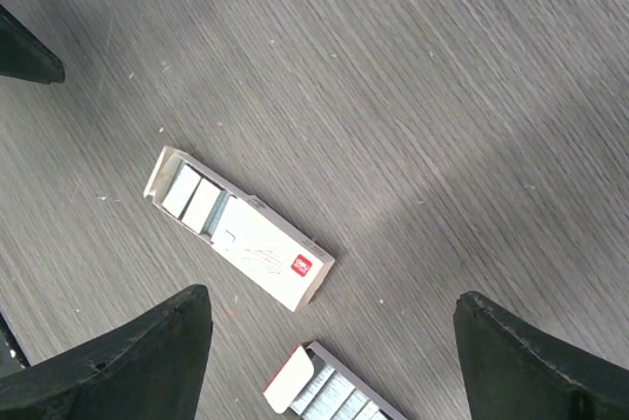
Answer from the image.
2 centimetres of clearance, enough for the small white staple box @ (x=255, y=239)? Write 1 for yes and 0 for no. 0
Checking: how far is the small white staple box @ (x=255, y=239) from my camera right now? Tell me briefly. Around 24.3 centimetres.
How far from the camera would you say the red logo @ (x=301, y=265) is? Answer in a sentence. I'd say 23.6 centimetres.
